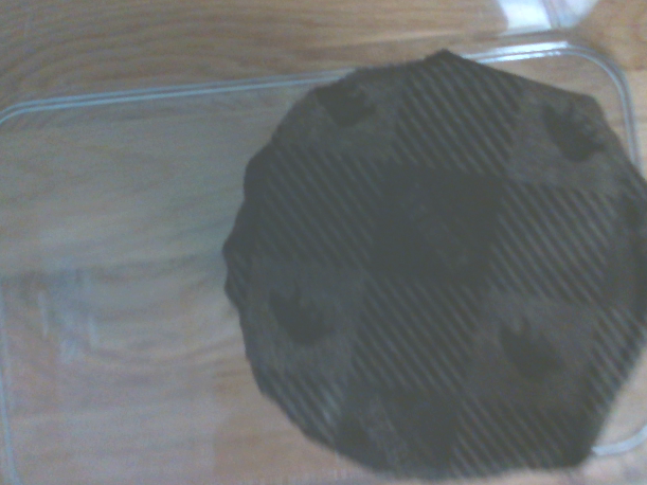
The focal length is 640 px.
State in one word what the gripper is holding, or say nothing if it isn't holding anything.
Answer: Nothing
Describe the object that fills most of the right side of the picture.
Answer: dark, roundish plaid piece
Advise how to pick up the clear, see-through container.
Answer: Grip it gently but firmly by its rim and keep it level so that anything on it doesn't slide off.
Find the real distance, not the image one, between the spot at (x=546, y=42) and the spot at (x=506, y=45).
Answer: 16 mm
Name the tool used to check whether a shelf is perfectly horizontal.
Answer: a spirit level
